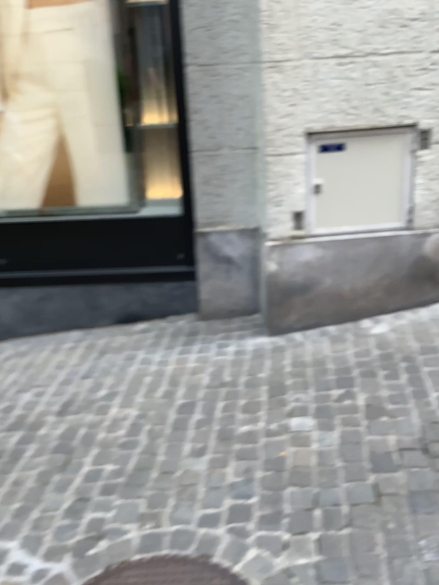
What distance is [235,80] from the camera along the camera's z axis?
301 cm

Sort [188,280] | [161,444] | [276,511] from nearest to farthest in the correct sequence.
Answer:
[276,511] → [161,444] → [188,280]

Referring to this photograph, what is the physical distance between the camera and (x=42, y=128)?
339 centimetres

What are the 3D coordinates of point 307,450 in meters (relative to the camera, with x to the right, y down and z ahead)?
(0.34, 0.61, 2.24)

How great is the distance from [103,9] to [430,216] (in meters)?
2.14

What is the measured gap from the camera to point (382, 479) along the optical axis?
2036mm

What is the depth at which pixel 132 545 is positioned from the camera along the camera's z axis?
1954mm

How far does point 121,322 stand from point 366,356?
1.60m

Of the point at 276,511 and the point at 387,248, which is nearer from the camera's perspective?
the point at 276,511

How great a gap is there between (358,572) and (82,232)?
2507mm

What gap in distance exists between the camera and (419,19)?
2.70 metres

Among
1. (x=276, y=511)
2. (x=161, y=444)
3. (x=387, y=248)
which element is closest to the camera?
(x=276, y=511)

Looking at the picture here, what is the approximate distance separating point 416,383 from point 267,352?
31.2 inches

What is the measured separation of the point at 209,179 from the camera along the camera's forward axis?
321 cm

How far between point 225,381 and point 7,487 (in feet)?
3.53

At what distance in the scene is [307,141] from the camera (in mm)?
2866

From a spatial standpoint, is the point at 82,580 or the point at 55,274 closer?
the point at 82,580

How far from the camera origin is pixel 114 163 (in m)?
3.45

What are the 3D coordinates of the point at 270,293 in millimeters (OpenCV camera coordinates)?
(279, 4, 3134)

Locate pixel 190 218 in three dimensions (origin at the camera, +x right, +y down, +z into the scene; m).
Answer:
(-0.17, -0.44, 3.40)

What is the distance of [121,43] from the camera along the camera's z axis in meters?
3.29

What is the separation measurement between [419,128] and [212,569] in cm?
224

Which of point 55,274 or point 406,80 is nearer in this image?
point 406,80
